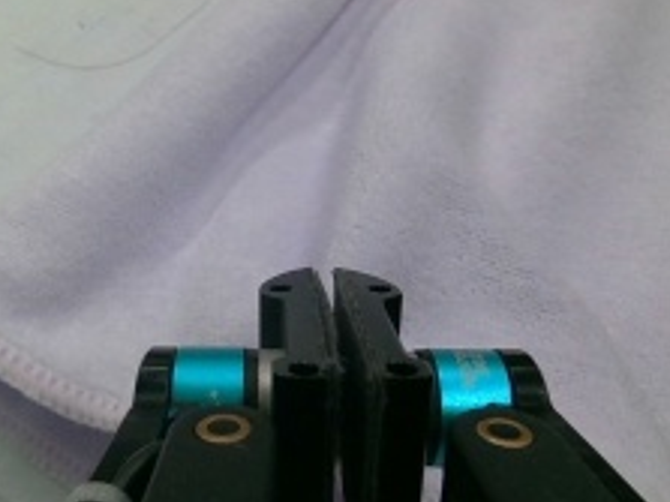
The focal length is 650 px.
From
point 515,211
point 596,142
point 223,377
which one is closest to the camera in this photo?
point 223,377

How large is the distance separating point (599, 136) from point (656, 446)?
100 mm

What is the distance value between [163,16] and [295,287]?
165mm

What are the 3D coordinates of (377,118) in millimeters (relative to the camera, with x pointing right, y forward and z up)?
(12, 196, 38)

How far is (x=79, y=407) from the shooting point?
0.11 meters

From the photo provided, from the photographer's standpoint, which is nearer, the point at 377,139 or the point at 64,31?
the point at 377,139

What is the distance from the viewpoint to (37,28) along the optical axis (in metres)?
0.22

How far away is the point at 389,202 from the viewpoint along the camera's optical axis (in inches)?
6.95

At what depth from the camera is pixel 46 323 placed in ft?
0.43

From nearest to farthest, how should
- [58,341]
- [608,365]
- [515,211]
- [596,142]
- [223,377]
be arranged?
[223,377] < [58,341] < [608,365] < [515,211] < [596,142]

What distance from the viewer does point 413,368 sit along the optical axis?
82mm

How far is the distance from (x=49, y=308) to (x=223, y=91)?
0.09m

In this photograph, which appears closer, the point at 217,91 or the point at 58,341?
the point at 58,341

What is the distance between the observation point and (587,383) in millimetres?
163

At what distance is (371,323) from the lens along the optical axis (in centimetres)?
9.3

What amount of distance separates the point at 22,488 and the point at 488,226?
0.13 metres

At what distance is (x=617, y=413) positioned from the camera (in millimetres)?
157

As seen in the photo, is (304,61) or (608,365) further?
(304,61)

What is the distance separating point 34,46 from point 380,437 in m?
0.20

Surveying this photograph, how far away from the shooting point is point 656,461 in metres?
0.15

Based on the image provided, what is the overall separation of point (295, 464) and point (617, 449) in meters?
0.10

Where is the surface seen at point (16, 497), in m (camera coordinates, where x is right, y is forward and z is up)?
(-0.066, 0.126, -0.051)

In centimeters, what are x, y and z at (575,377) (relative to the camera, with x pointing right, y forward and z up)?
(5.7, 16.3, -3.1)
